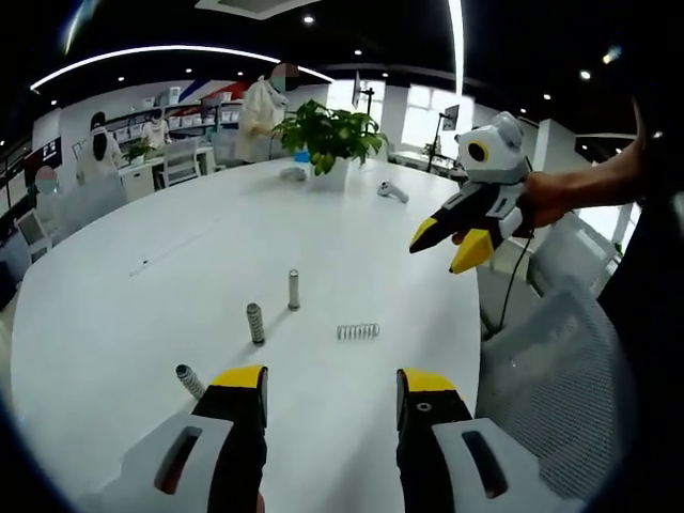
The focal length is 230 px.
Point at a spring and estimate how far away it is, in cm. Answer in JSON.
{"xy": [358, 331], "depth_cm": 27.9}
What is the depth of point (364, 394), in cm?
20.6
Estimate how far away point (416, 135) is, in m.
4.332
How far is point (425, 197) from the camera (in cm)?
90.3
